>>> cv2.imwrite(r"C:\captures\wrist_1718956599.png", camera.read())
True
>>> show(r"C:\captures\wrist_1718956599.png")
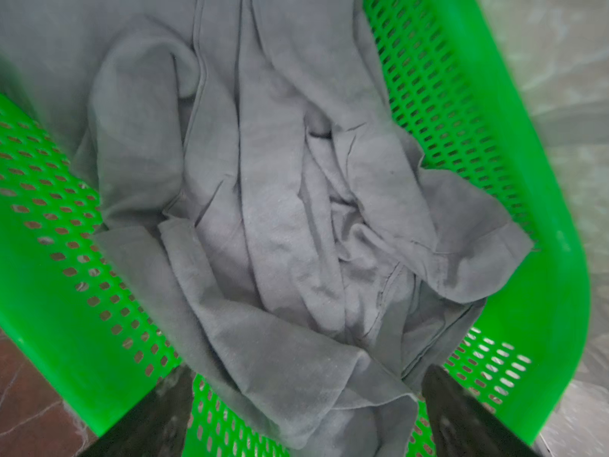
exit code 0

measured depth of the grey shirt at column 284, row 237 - 7.4 inches
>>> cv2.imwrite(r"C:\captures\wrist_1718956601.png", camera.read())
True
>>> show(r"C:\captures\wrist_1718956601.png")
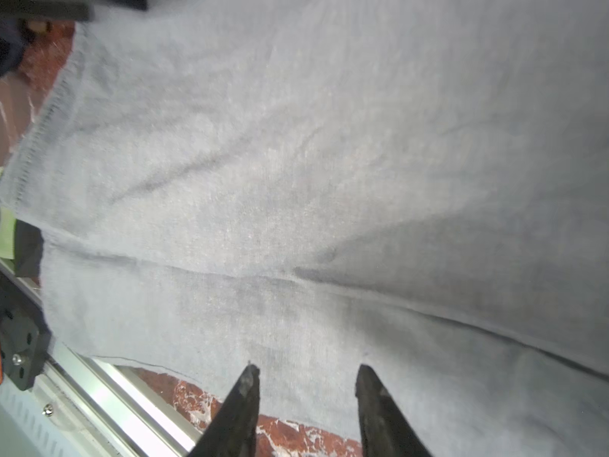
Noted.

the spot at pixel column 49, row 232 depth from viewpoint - 8.0 inches
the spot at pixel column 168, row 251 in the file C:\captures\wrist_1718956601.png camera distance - 6.9 inches
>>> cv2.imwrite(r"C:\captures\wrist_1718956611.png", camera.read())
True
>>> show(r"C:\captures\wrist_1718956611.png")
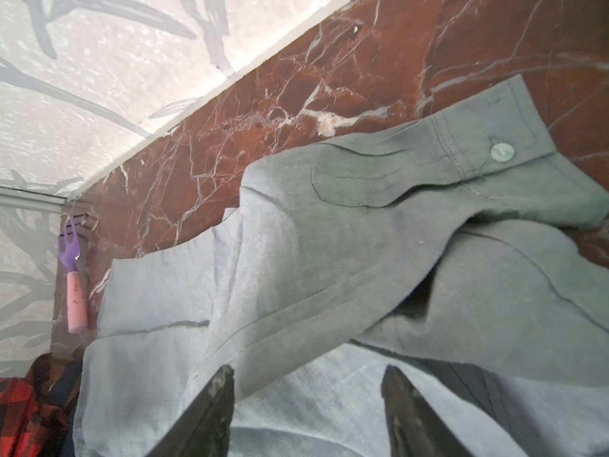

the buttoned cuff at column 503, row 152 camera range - 6.0 inches
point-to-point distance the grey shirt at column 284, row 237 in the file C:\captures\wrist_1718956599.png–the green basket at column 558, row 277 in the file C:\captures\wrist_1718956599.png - 7.8 inches
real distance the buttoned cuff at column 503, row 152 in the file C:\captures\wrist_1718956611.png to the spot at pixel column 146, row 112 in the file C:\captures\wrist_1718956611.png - 17.8 inches
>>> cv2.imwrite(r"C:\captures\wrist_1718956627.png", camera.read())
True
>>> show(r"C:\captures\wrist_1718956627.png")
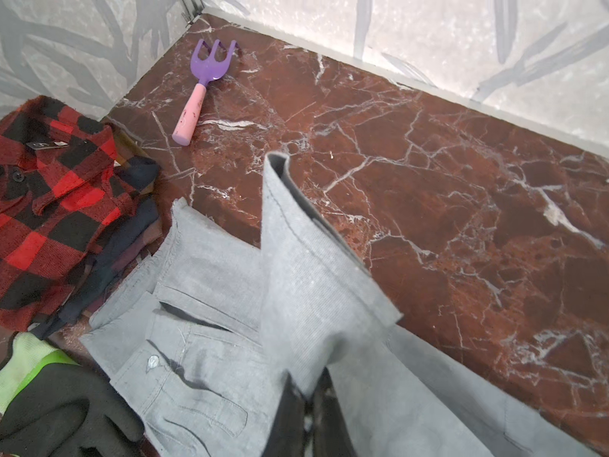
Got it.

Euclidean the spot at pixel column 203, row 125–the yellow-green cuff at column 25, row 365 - 14.9 inches
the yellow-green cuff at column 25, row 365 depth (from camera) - 12.4 inches
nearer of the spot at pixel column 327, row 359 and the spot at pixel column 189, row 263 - the spot at pixel column 327, row 359
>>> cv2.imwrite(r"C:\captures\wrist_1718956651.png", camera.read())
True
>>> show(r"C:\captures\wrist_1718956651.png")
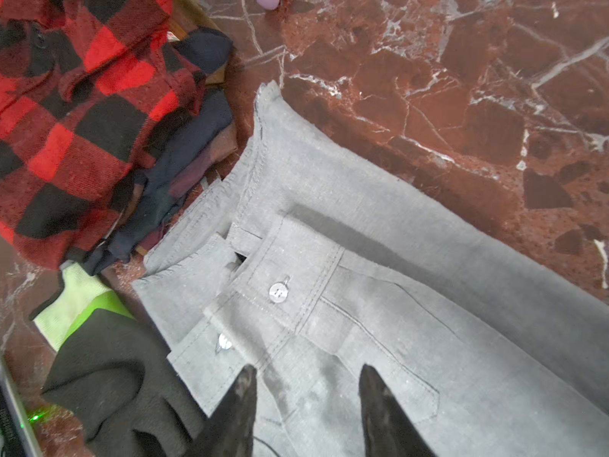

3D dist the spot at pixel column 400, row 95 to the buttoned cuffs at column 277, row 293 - 6.8 inches
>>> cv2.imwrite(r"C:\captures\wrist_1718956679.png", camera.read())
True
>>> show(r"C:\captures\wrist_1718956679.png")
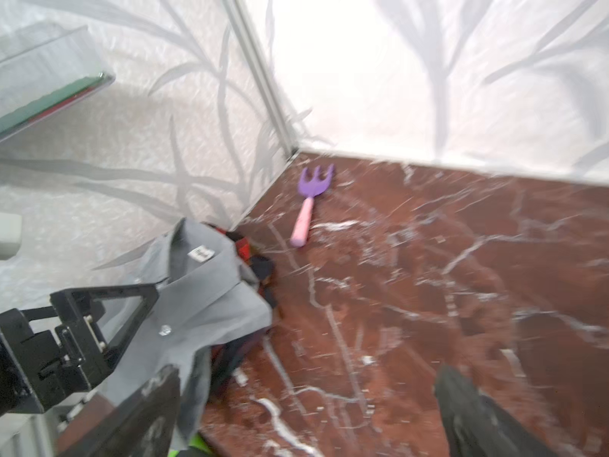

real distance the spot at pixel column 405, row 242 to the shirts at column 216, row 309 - 11.7 inches
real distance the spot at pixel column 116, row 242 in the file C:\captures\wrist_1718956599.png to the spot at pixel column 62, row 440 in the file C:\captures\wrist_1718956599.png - 5.8 inches
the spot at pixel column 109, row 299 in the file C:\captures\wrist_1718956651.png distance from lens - 9.4 inches
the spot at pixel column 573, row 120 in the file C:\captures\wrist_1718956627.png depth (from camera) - 13.5 inches
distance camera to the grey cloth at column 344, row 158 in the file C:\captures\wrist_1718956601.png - 5.4 inches
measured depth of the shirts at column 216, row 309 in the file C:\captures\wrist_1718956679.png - 12.6 inches
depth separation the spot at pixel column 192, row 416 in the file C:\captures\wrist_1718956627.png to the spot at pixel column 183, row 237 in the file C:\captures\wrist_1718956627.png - 2.2 inches
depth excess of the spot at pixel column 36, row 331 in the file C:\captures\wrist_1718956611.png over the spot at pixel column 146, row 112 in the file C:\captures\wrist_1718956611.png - 7.0 inches
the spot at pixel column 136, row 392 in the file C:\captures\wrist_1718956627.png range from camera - 10.9 inches
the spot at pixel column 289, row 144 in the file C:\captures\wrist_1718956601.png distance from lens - 5.7 inches
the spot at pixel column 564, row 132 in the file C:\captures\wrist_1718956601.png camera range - 4.2 inches
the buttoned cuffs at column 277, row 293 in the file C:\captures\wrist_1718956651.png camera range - 6.8 inches
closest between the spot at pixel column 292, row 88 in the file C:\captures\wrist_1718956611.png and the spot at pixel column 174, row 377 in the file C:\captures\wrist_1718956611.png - the spot at pixel column 292, row 88 in the file C:\captures\wrist_1718956611.png
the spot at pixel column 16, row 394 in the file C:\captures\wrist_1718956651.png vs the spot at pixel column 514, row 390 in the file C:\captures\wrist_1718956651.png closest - the spot at pixel column 514, row 390 in the file C:\captures\wrist_1718956651.png
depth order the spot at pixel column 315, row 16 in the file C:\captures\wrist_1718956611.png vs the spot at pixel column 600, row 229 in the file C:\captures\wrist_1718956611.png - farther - the spot at pixel column 315, row 16 in the file C:\captures\wrist_1718956611.png
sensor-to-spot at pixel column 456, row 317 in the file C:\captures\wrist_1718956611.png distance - 3.9 inches
